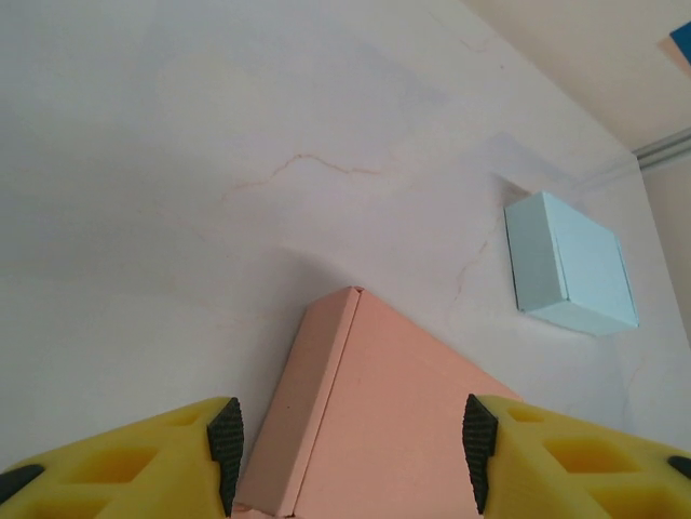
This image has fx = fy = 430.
**Question:** I'd like the distance from the camera to the blue box seen at (567, 265).
A: 65.9 centimetres
B: 35.6 centimetres
C: 10.4 centimetres
D: 19.2 centimetres
**Answer:** B

**Question:** I'd like the distance from the camera to pixel (116, 211).
A: 18.8 centimetres
B: 12.4 centimetres
**Answer:** A

**Question:** I'd like the distance from the camera to pixel (573, 240).
A: 22.8 centimetres
B: 38.0 centimetres
**Answer:** B

**Question:** I'd like the distance from the camera to pixel (648, 324).
A: 22.3 centimetres
B: 55.8 centimetres
C: 35.3 centimetres
**Answer:** B

**Question:** I'd like the distance from the camera to pixel (623, 18).
A: 23.8 centimetres
B: 52.1 centimetres
C: 35.2 centimetres
**Answer:** B

**Question:** I'd like the distance from the camera to pixel (347, 422).
A: 18.0 centimetres
B: 12.7 centimetres
**Answer:** A

**Question:** how far away is pixel (245, 426) from the camera in this shot
A: 19.6 centimetres
B: 11.6 centimetres
**Answer:** A

